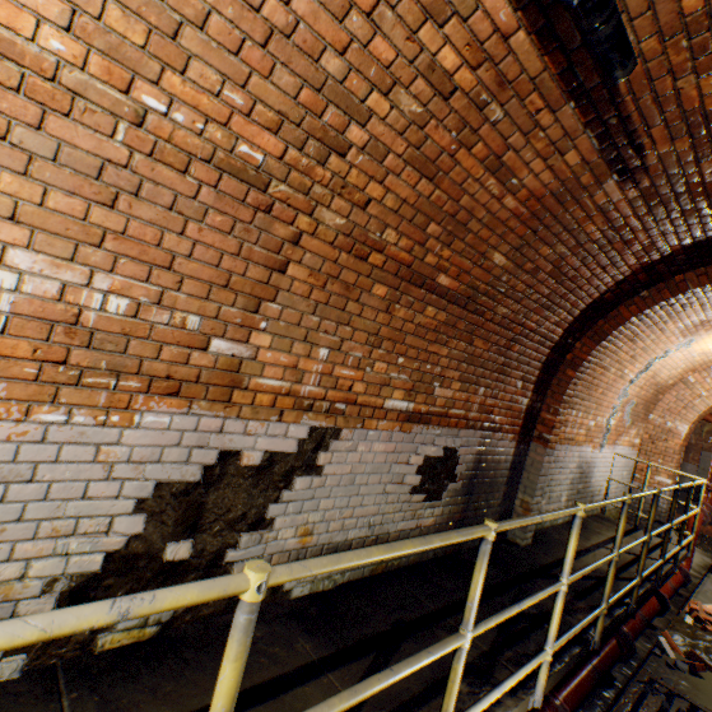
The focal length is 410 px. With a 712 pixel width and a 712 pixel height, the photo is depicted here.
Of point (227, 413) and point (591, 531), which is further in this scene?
point (591, 531)

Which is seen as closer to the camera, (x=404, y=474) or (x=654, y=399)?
(x=404, y=474)

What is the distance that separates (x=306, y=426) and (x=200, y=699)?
150 cm

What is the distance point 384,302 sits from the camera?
3024 millimetres

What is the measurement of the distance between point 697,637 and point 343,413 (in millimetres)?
6846

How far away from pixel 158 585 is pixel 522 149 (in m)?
3.45

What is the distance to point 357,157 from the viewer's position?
2.25 m

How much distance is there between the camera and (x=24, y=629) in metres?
0.74

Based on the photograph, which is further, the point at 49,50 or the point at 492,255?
the point at 492,255

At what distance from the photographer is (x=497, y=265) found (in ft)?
11.4

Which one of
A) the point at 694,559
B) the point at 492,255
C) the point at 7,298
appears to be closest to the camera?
the point at 7,298

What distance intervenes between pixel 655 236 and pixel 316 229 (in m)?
3.36

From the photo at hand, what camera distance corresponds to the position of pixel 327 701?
4.51 feet

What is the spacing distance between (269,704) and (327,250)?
249cm

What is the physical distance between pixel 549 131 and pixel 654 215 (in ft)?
5.55

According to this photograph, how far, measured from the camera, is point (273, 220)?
7.37ft

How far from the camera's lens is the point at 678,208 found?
3.40m

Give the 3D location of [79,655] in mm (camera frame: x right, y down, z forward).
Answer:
(-1425, 1535, 2168)

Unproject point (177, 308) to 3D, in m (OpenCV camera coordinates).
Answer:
(-0.93, -0.25, 2.12)

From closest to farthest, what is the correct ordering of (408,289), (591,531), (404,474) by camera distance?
(408,289) → (404,474) → (591,531)

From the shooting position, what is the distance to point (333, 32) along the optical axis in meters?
1.75

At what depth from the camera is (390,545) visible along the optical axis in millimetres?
1442

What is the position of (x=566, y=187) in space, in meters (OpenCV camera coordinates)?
(1.56, -1.26, 2.99)
